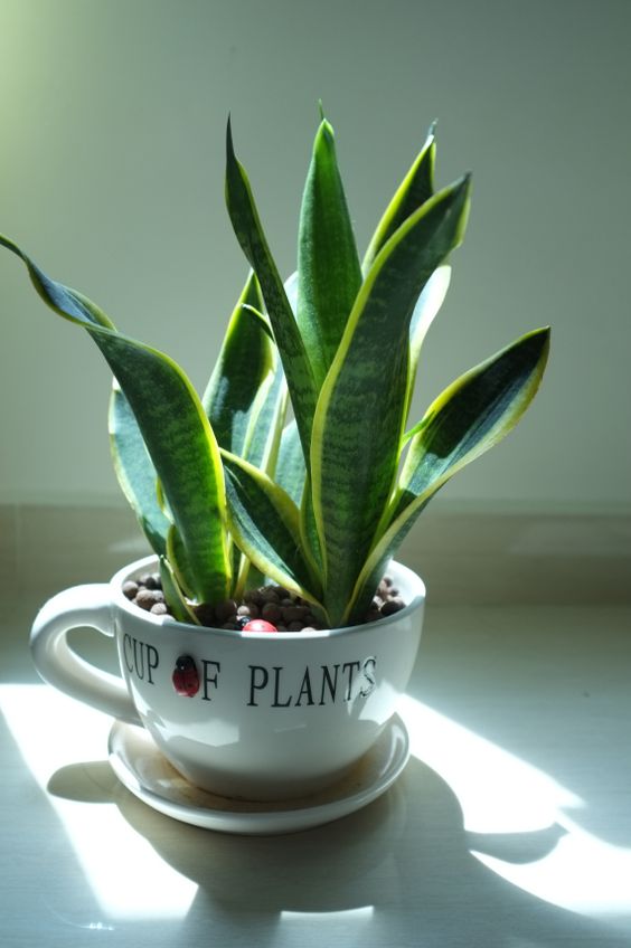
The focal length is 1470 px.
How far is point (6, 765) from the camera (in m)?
0.685
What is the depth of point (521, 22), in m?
0.867
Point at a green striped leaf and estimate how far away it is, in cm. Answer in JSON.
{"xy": [371, 394], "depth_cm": 56.8}
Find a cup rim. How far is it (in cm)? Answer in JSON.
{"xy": [257, 636], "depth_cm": 58.3}
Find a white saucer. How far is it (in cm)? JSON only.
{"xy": [246, 813], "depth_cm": 60.8}
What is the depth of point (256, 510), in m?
0.635
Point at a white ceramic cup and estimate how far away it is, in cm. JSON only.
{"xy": [242, 688], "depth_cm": 58.7}
